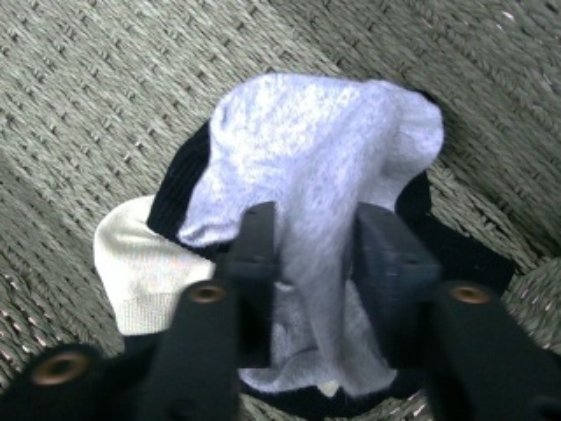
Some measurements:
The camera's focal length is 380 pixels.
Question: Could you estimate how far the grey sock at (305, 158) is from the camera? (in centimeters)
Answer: 11.8 centimeters

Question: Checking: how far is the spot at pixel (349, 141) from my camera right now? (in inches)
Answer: 4.2 inches

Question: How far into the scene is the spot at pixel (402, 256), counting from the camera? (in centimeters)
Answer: 7.8 centimeters

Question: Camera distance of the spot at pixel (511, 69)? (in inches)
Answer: 6.6 inches

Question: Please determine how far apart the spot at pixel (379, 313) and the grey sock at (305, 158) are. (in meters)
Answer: 0.054 meters

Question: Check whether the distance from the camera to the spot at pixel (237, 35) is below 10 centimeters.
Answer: no

